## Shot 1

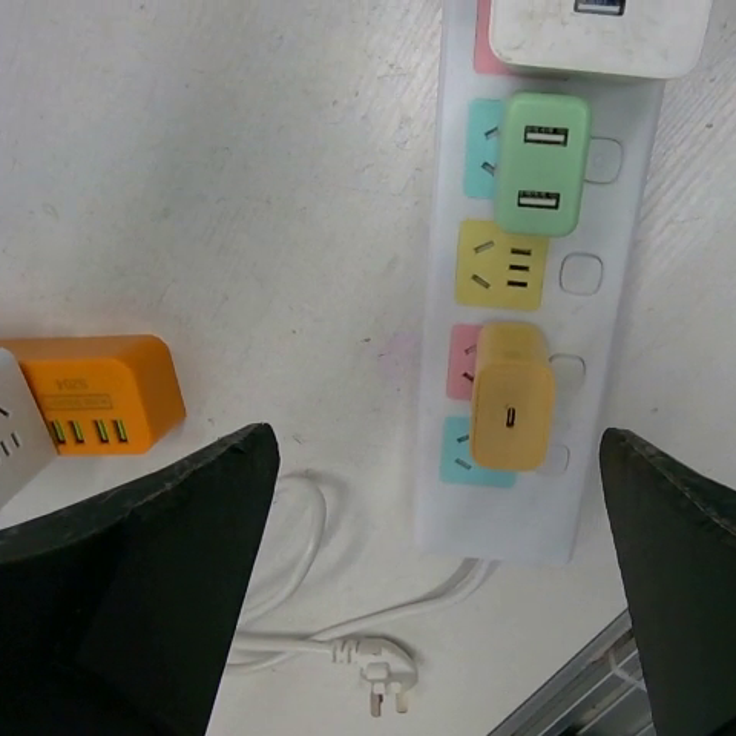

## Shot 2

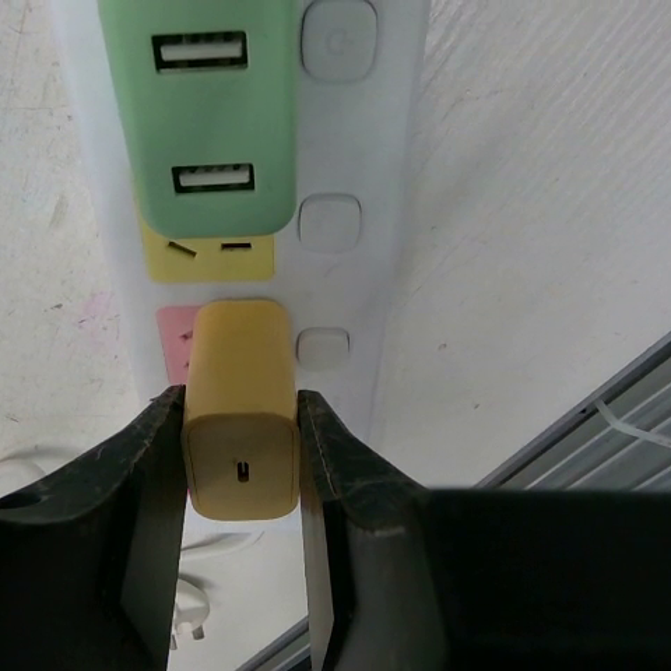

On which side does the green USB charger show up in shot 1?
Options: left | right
right
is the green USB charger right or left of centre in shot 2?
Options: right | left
left
